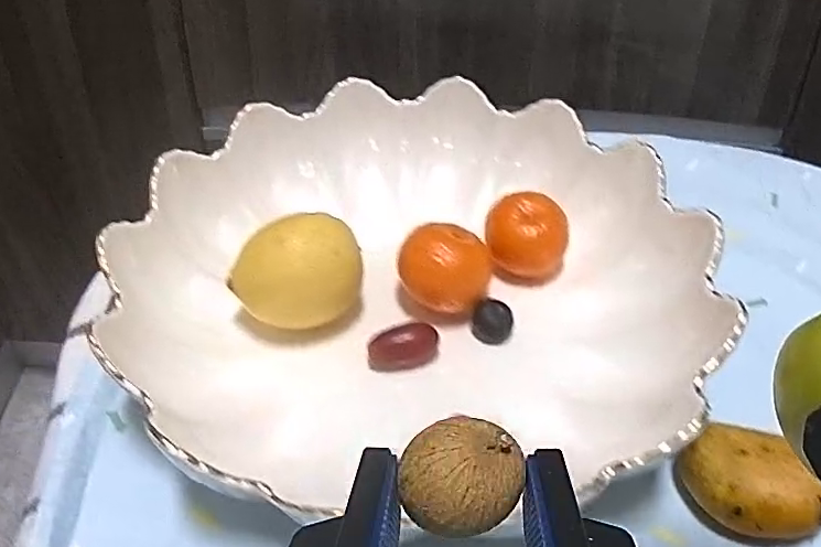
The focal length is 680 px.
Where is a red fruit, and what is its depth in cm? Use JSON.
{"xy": [403, 345], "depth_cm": 30.3}
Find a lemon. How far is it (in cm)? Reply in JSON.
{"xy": [295, 271], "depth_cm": 29.1}
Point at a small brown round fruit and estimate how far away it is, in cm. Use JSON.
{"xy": [461, 475], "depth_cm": 11.0}
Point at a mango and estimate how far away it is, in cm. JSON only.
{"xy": [756, 481], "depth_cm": 24.8}
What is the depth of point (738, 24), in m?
0.544
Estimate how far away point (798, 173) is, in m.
0.464
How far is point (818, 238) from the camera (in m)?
0.410
